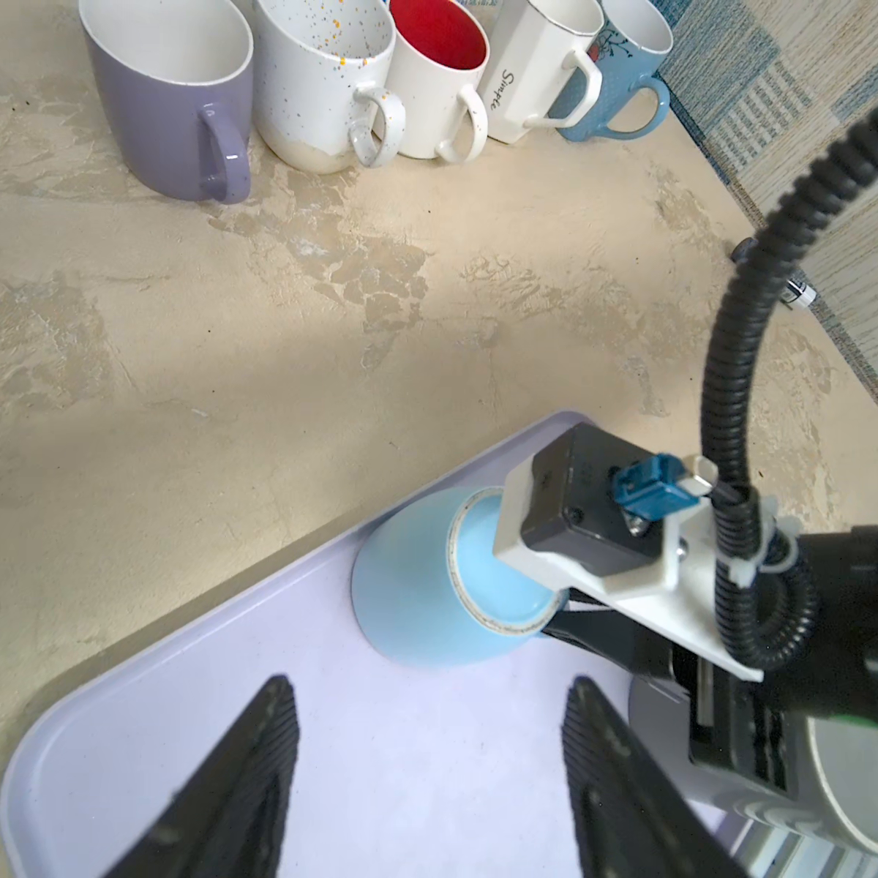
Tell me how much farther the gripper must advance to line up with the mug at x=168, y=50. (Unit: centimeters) 32.3 cm from the fingertips.
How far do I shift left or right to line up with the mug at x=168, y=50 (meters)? 0.166 m to the left, approximately.
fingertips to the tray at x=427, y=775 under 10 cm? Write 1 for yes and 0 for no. 0
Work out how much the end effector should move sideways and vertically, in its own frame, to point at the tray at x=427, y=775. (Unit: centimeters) The gripper should go 0.2 cm to the left and 18.7 cm down.
